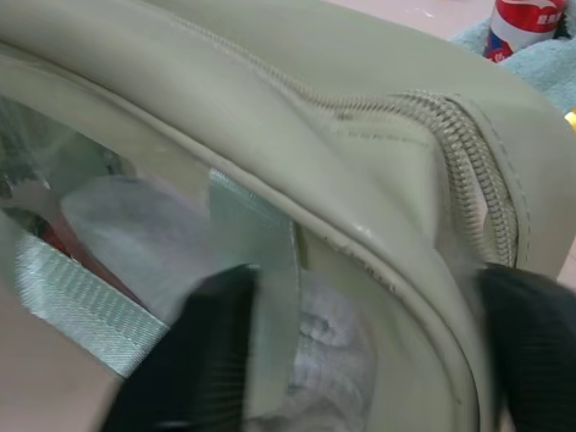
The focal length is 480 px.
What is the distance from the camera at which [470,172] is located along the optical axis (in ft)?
0.314

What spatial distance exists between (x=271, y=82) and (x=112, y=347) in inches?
4.63

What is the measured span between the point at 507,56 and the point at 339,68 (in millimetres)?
332

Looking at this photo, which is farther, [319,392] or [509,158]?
[319,392]

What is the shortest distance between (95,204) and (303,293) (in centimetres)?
10.9

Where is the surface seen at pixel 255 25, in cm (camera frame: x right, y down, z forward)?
(-1.0, -5.7, 14.7)

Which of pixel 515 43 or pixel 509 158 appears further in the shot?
pixel 515 43

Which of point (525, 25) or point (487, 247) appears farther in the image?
point (525, 25)

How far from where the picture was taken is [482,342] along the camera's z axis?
0.081 m

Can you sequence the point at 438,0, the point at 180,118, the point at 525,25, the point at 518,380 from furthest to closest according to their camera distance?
the point at 438,0 → the point at 525,25 → the point at 180,118 → the point at 518,380

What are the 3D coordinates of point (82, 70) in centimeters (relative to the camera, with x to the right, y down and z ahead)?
(-4.7, -3.3, 11.4)

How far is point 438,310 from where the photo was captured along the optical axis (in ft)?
0.249

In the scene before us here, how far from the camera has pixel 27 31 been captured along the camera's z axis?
4.86 inches

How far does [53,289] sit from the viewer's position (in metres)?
0.189

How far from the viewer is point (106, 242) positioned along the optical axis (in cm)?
17.7

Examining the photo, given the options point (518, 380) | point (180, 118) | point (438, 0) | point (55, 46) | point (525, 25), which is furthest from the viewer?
point (438, 0)

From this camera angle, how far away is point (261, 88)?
10.0 centimetres

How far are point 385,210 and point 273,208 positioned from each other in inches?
0.82

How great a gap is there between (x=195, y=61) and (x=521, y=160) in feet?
0.240

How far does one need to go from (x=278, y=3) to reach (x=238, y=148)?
3.07 inches

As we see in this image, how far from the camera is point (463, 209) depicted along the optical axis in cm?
9.7

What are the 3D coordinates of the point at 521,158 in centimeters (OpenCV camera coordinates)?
(5.1, -1.3, 10.3)

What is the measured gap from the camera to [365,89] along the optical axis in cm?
12.1
